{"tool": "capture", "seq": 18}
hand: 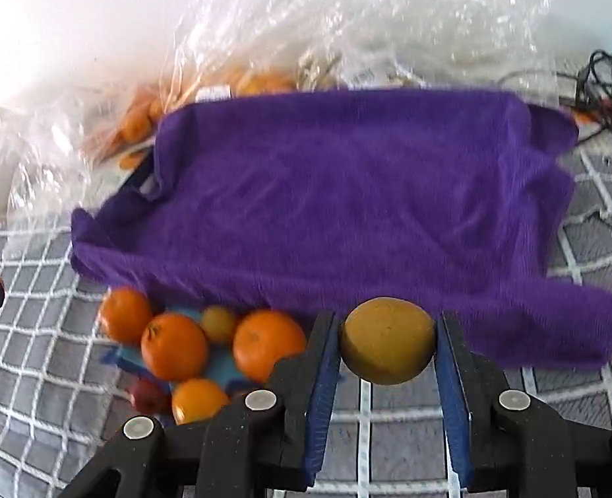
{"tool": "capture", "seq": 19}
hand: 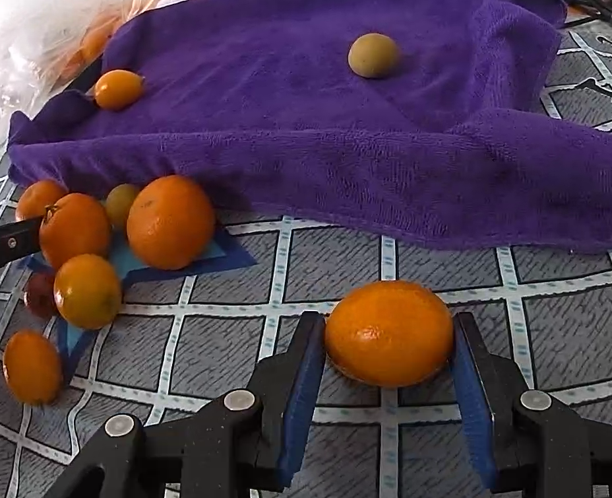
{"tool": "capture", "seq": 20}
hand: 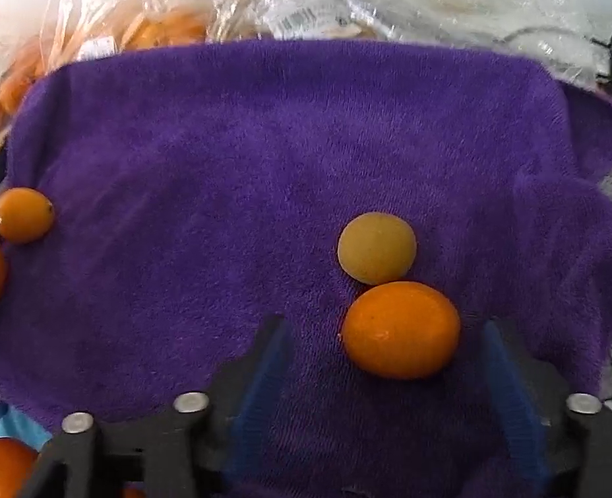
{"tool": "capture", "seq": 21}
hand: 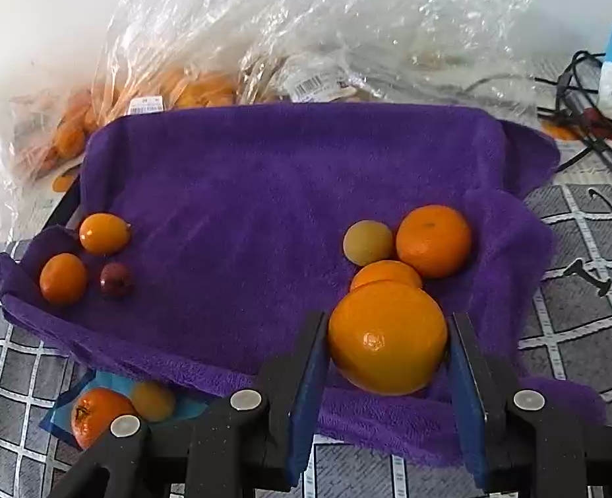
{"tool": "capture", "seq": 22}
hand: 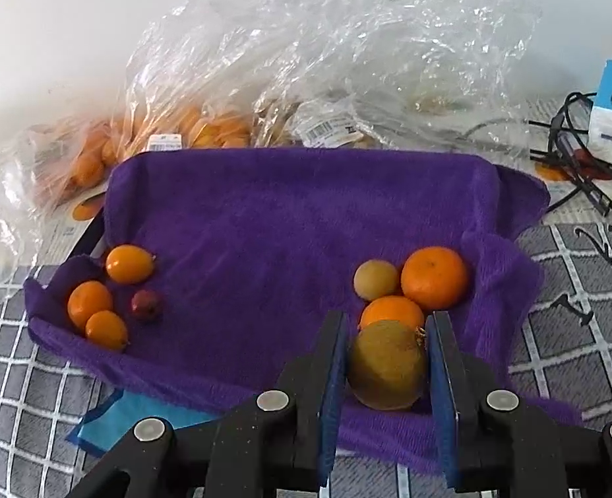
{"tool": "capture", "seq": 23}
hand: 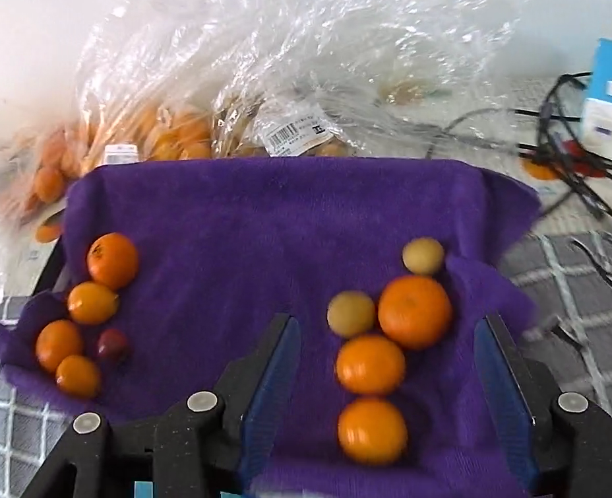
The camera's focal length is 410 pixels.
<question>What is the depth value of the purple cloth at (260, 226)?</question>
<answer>About 30.3 cm.</answer>
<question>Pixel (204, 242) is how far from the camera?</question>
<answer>Estimated at 30.8 cm.</answer>
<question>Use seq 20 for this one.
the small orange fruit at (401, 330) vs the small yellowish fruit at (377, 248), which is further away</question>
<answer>The small yellowish fruit is farther.</answer>
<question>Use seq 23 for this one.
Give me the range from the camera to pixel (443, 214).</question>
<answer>Roughly 25.9 cm.</answer>
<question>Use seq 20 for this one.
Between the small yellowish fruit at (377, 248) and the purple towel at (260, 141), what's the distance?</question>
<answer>It comes to 10.0 cm.</answer>
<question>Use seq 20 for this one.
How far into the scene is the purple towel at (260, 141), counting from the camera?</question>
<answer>Around 20.4 cm.</answer>
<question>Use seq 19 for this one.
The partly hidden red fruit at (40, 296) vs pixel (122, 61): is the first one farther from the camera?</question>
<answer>No.</answer>
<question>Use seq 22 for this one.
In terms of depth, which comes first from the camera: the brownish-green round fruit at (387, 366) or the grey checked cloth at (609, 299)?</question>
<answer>Closer: the brownish-green round fruit</answer>
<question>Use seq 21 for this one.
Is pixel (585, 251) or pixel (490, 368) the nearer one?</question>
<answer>Looks like pixel (490, 368).</answer>
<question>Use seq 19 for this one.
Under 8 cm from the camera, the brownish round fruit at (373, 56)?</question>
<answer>No.</answer>
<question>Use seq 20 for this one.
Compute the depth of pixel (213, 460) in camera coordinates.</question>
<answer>I'd estimate 6.8 cm.</answer>
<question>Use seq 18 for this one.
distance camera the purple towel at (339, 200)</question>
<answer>Approximately 29.5 cm.</answer>
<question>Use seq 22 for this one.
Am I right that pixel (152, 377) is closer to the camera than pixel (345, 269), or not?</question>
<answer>Yes.</answer>
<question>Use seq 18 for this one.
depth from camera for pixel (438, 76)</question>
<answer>The depth is 33.4 cm.</answer>
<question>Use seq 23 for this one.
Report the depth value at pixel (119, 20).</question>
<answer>Roughly 28.5 cm from the viewpoint.</answer>
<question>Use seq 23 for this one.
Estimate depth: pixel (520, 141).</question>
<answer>Around 30.5 cm.</answer>
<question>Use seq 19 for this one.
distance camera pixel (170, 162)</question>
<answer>Roughly 17.7 cm from the viewpoint.</answer>
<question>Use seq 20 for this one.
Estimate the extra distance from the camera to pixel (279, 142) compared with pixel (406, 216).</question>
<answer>Depth difference is 3.8 cm.</answer>
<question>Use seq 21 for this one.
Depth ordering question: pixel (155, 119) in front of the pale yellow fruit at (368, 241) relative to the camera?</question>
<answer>No.</answer>
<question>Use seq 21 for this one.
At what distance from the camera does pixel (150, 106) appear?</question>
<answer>It's 35.6 cm away.</answer>
